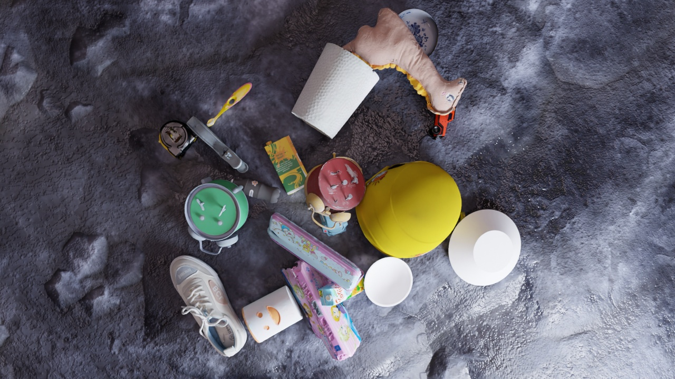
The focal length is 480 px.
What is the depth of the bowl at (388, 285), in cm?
106.3
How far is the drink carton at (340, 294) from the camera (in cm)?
102.5
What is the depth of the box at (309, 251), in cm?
99.0
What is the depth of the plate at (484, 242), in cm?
106.5
